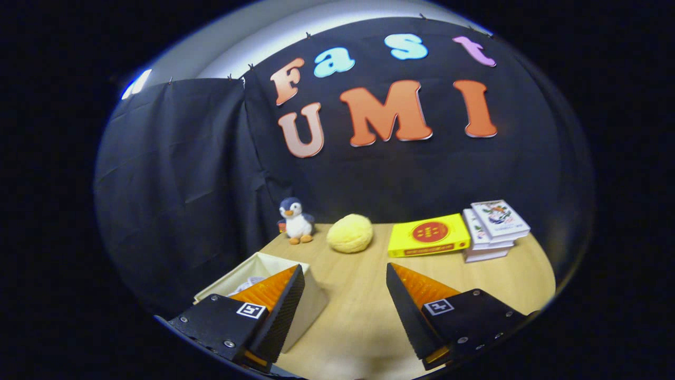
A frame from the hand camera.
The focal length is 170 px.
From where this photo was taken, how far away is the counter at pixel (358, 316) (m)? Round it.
0.33 meters, roughly.
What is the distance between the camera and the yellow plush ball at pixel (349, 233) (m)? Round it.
0.58 meters, roughly.
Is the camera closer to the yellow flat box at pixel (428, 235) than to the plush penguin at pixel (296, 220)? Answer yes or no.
Yes
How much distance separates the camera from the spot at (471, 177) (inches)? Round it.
Estimated at 24 inches.
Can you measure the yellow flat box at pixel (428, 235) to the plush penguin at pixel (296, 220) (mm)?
Best guess: 538 millimeters.
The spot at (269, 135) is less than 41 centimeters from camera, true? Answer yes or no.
No
